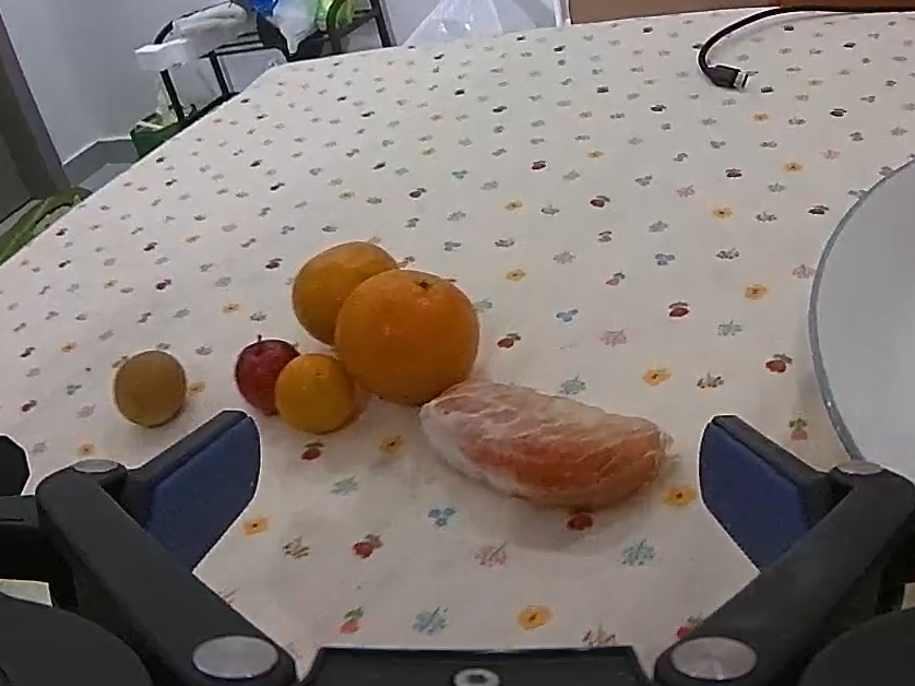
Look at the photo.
the round fruit at (407, 327) width, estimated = 4 cm
the peeled segment at (535, 445) → the round fruit at (407, 327) length = 6 cm
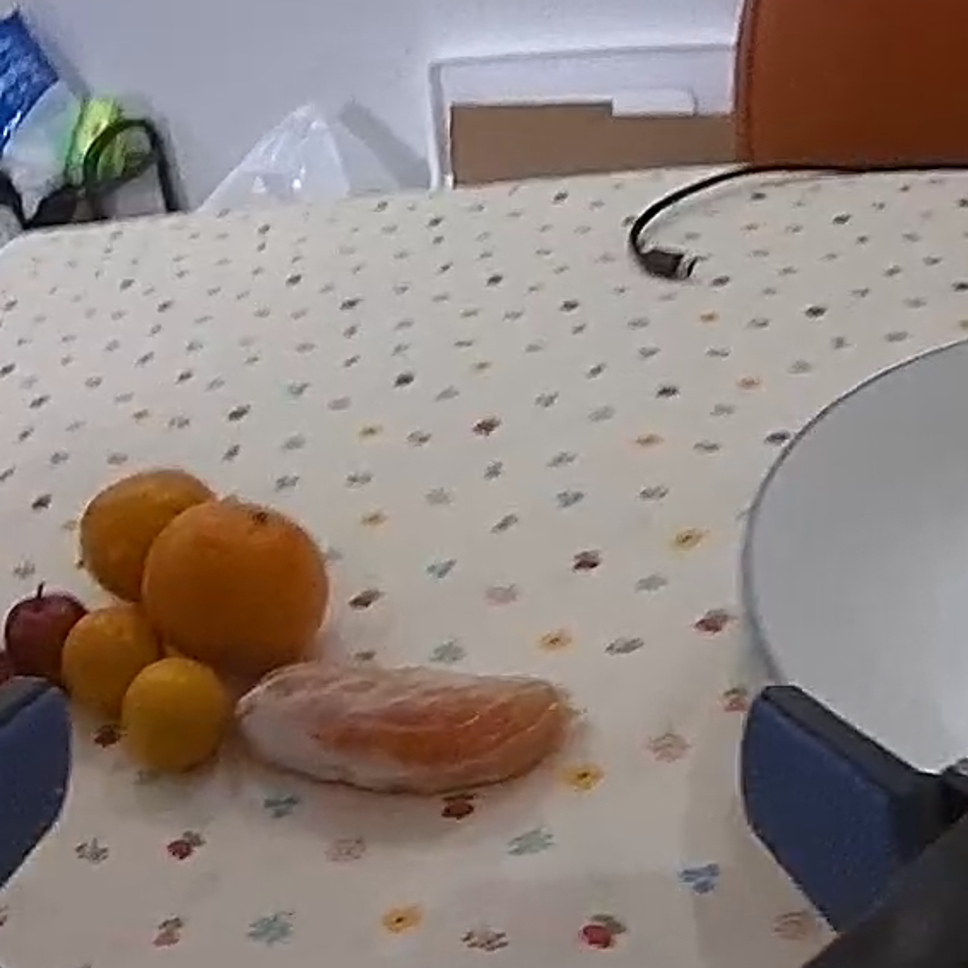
the peeled citrus segment at (322, 717) → the small yellow fruit at (178, 710) length = 3 cm
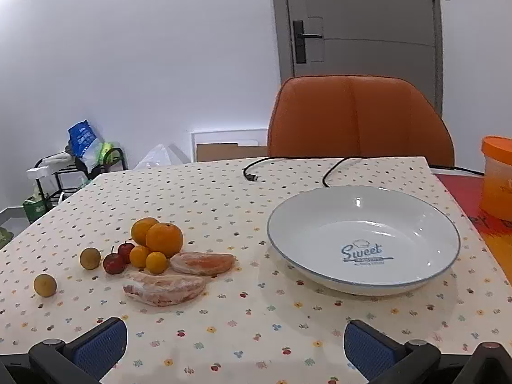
the small yellow fruit at (156, 262) → the orange at (164, 237) length = 3 cm
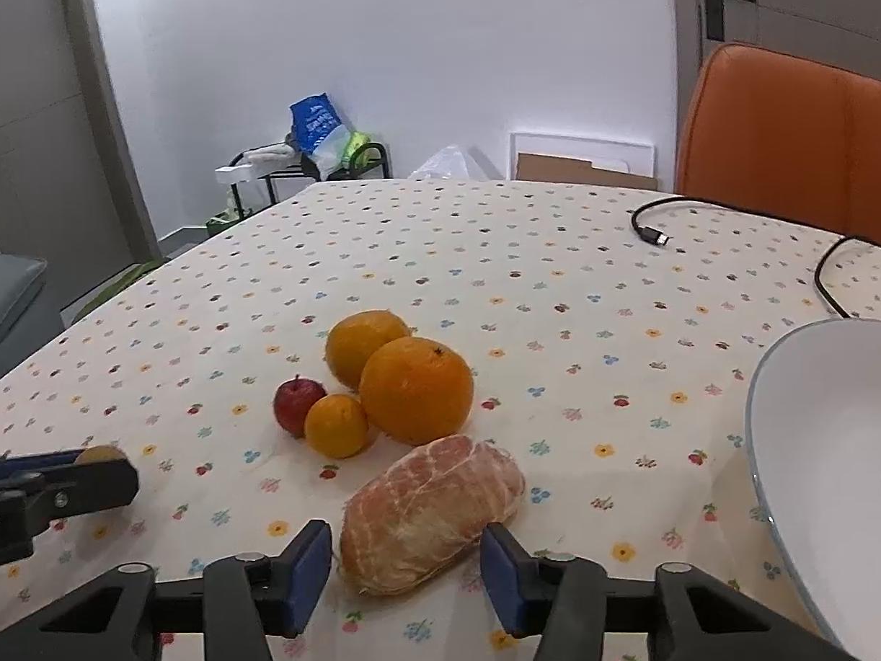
the round fruit at (417, 388) → the white plate at (838, 392) length = 18 cm
